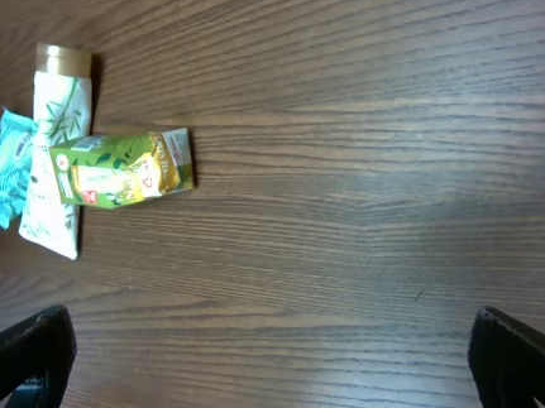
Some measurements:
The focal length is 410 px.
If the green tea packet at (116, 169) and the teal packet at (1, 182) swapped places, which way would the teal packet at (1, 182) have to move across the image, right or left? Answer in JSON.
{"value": "right"}
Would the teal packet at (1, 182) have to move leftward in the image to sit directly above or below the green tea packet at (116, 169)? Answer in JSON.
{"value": "no"}
